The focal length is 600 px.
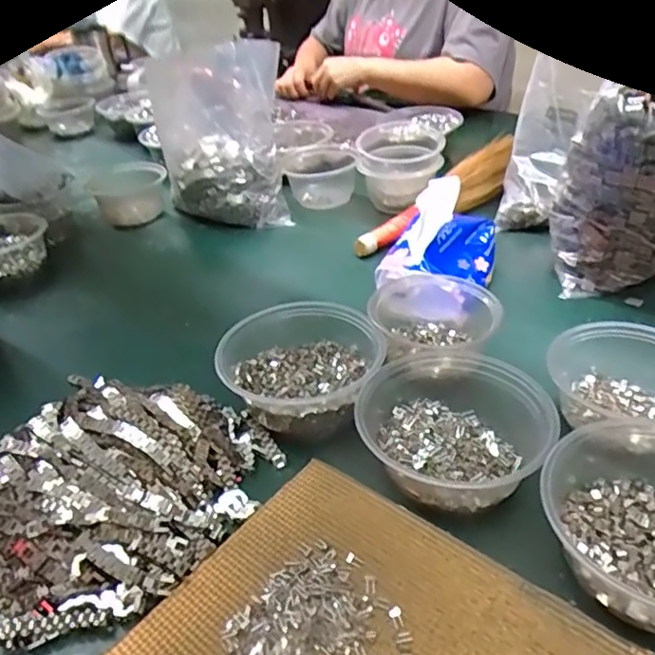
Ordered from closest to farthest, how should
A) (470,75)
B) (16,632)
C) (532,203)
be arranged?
1. (16,632)
2. (532,203)
3. (470,75)

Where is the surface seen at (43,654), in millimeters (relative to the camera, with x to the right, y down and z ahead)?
(-168, 193, 353)

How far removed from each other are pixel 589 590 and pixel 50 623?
1.041 feet

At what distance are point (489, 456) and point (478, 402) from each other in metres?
0.052

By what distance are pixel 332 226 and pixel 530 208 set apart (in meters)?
0.256

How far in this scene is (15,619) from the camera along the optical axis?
0.357 meters

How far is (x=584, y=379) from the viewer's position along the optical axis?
19.63 inches

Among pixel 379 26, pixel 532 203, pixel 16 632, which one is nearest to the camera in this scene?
pixel 16 632

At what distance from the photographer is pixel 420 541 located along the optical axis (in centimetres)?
39.1

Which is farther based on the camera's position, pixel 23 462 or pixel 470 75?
pixel 470 75

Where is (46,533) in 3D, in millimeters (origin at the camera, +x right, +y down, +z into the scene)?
(-178, 130, 379)

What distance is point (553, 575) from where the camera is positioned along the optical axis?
14.89 inches

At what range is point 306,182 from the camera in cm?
85.7

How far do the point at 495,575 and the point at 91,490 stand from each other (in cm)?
26.6

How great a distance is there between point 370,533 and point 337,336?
217mm

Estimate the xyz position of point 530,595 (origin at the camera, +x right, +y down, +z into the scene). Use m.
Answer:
(0.121, 0.160, 0.355)

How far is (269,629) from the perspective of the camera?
1.118ft

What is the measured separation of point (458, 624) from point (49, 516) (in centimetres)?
26.0

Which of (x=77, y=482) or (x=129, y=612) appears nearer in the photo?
(x=129, y=612)

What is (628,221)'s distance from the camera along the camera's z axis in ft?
1.877

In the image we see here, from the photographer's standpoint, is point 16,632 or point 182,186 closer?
point 16,632

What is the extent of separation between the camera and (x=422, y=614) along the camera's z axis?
1.151 ft

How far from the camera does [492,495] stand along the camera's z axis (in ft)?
1.308
